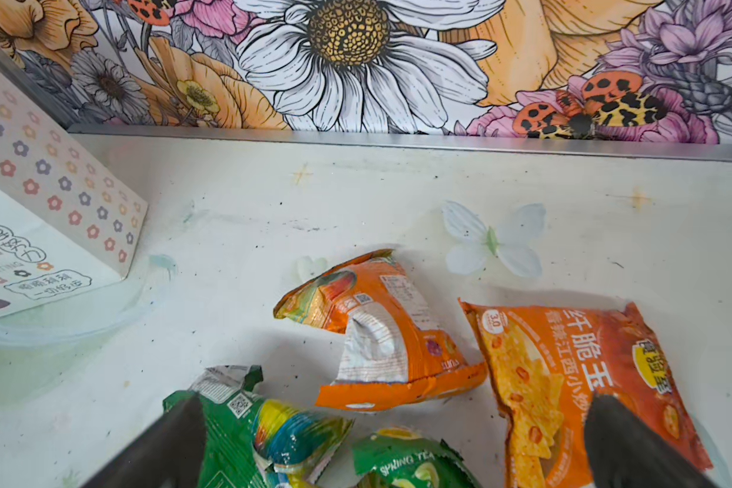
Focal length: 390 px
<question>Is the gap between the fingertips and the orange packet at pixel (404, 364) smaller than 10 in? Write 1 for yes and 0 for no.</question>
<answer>1</answer>
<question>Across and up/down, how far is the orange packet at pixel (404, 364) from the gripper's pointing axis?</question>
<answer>0.3 in to the right, 5.2 in down</answer>
